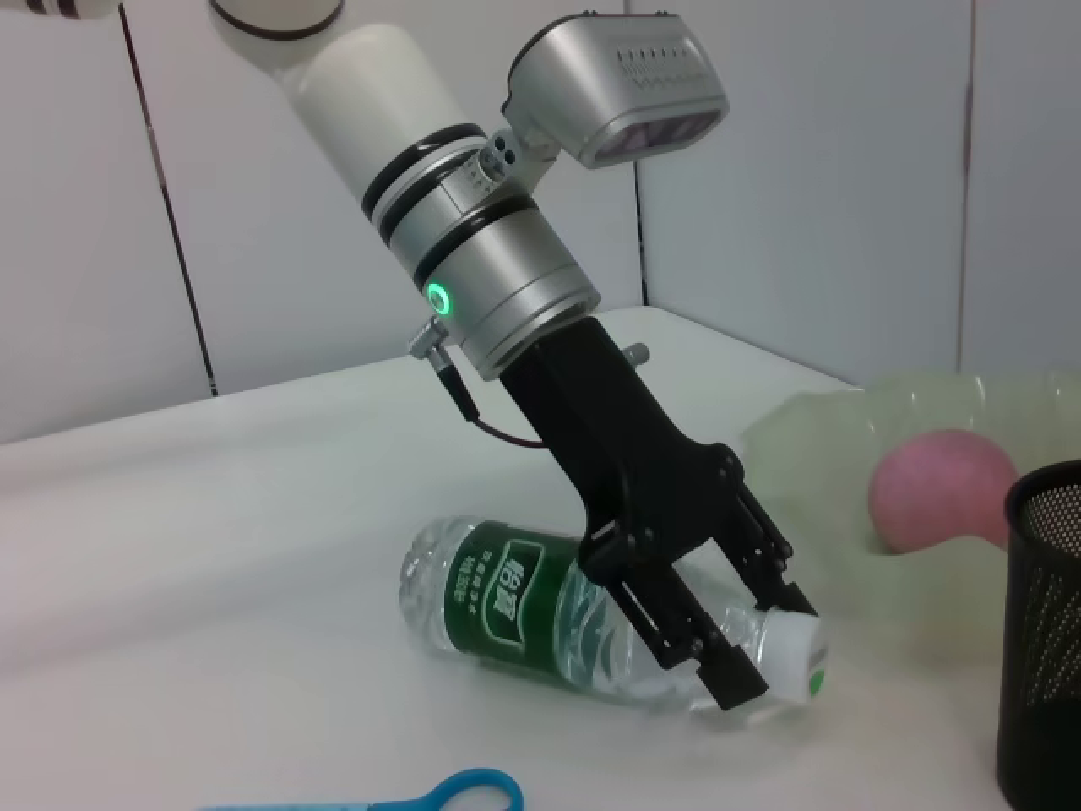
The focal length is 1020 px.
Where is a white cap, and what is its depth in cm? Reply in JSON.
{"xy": [794, 637], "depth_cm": 38.1}
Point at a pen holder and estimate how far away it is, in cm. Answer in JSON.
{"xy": [1041, 668], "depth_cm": 31.7}
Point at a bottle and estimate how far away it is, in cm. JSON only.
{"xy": [490, 590], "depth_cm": 41.9}
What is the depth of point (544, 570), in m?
0.415
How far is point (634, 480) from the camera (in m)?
0.349
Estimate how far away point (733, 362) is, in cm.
80.6
